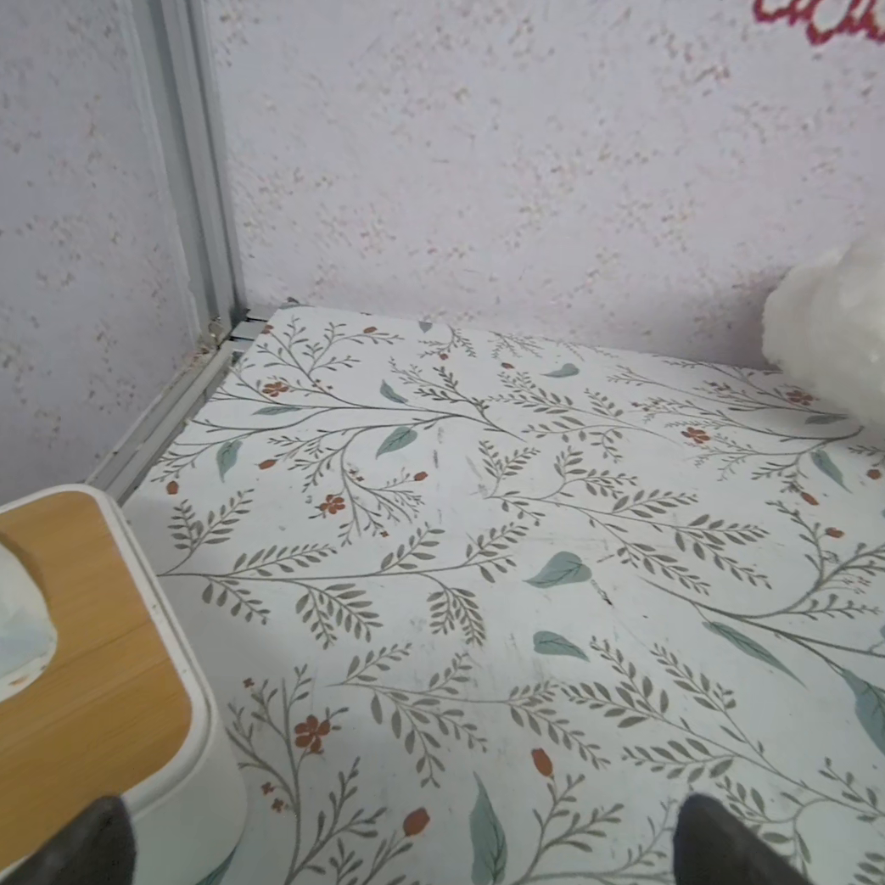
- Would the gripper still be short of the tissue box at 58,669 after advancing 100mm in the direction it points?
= No
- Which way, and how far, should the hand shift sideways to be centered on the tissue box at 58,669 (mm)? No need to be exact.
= 95 to the left
